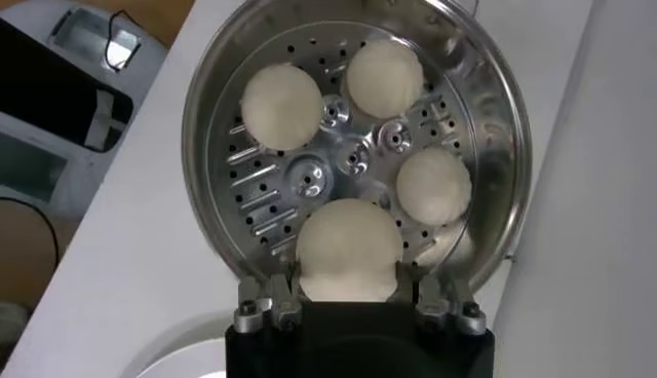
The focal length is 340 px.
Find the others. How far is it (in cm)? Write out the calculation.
Location: (281, 100)
Edges: (262, 146), (301, 69)
Apparent size = sqrt((301 - 262)^2 + (146 - 69)^2) = 86 px
True size ≈ 7.5 cm
Depth = focal length * true size / apparent size = 340 * 7.5 / 86 = 29.7 cm
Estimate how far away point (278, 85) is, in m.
0.29
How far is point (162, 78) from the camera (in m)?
0.46
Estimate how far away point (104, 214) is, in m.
0.43
